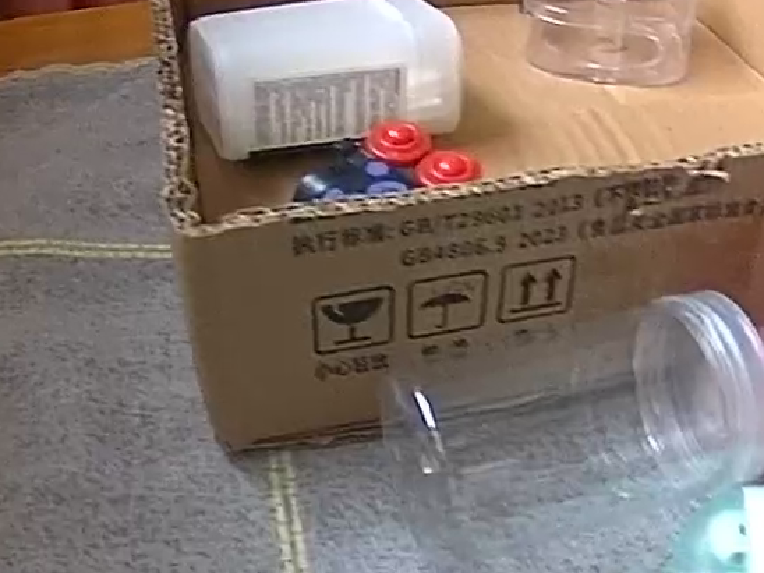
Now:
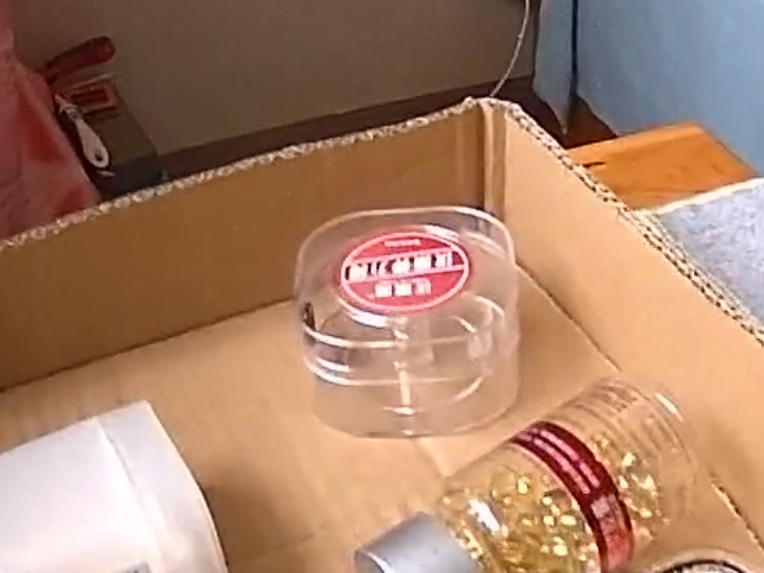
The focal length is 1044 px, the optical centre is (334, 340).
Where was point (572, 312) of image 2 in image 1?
[730, 42]
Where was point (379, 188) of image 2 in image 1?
out of view
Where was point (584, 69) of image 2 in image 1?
hidden
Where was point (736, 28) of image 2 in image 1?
out of view
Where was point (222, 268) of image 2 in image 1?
out of view
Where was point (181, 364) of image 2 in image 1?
hidden
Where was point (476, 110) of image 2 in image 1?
out of view
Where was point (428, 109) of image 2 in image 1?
hidden
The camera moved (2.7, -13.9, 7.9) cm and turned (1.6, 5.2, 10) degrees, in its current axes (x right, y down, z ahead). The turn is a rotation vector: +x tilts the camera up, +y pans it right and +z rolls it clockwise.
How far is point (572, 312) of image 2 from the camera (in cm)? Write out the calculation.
Same point in image 1: (730, 42)
Lens distortion: too large to triangulate
Estimated depth: about 37.3 cm
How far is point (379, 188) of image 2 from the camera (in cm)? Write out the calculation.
Same point in image 1: out of view, so can't triangulate
Estimated depth: about 38.7 cm
